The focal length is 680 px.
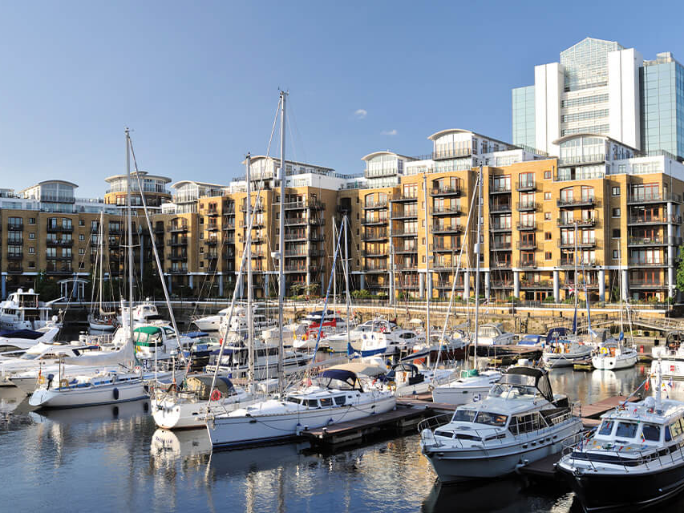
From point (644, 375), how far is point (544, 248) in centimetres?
3313

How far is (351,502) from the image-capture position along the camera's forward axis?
21.3 meters

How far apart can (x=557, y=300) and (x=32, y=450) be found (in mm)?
57246

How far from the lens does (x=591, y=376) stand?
45220 millimetres

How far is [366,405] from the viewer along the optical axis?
30052 mm

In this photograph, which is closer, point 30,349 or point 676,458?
point 676,458

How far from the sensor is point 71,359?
43384 mm

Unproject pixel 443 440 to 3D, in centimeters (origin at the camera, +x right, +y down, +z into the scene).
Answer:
(331, 602, 2220)

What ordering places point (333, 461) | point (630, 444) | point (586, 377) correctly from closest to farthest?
point (630, 444) < point (333, 461) < point (586, 377)

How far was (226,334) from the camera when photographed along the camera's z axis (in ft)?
102

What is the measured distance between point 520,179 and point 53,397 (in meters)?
59.0

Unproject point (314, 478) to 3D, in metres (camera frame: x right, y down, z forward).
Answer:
(-0.95, 7.78, 23.84)

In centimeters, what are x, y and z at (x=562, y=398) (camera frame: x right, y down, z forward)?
(884, 571, 2714)

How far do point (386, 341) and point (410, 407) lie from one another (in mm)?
20321

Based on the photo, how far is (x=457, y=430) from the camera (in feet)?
74.9

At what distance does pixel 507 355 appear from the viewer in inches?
2081

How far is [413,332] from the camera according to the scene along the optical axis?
57.2 m

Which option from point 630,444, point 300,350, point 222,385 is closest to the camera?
point 630,444

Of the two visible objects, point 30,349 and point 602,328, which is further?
point 602,328

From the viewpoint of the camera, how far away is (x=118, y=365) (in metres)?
41.5

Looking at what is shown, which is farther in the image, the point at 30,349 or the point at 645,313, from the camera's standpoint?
the point at 645,313

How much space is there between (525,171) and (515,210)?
472cm

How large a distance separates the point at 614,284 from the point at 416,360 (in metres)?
36.9
